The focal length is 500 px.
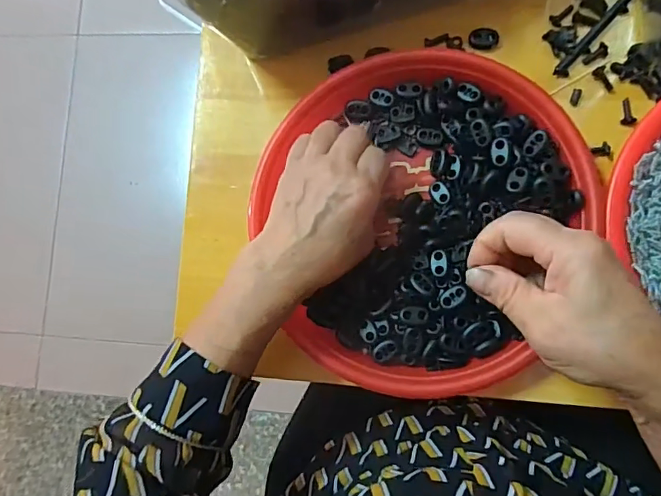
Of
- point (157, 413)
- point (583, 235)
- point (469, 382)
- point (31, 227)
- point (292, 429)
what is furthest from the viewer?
point (31, 227)

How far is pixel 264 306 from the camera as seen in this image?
30.6 cm

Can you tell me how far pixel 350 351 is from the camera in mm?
359

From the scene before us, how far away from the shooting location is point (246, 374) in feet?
1.045

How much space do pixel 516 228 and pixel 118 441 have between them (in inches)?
10.32

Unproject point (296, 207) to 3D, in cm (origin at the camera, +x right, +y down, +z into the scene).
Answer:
(-2.1, -2.5, 31.8)

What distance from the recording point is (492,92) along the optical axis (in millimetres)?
343

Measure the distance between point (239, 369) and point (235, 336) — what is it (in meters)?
0.023

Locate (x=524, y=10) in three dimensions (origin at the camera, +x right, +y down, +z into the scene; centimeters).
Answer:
(14.8, -18.0, 37.1)

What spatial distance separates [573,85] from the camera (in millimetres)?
355

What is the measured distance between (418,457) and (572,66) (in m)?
0.302

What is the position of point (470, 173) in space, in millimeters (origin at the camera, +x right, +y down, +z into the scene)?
(99, -52, 343)

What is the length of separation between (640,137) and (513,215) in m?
0.135

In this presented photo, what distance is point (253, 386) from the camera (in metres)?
0.341

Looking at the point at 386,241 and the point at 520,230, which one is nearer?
the point at 520,230

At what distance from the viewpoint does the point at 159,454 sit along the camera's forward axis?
0.292 meters

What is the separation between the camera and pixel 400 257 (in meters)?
0.351

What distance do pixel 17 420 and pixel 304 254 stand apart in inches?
37.72

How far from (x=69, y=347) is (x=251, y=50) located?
861 millimetres

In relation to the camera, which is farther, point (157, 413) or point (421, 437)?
point (421, 437)

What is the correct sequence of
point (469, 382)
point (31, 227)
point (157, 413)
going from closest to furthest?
point (157, 413)
point (469, 382)
point (31, 227)

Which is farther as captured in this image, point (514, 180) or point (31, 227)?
point (31, 227)

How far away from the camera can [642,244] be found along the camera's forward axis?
32.1 centimetres
